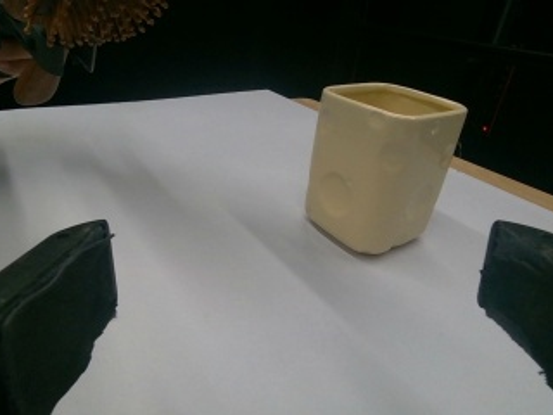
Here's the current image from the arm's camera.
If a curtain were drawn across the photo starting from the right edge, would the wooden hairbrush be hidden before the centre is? no
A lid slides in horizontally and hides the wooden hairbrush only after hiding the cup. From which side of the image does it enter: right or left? right
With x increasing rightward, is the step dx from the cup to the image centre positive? no
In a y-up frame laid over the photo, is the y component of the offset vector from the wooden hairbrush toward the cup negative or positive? negative
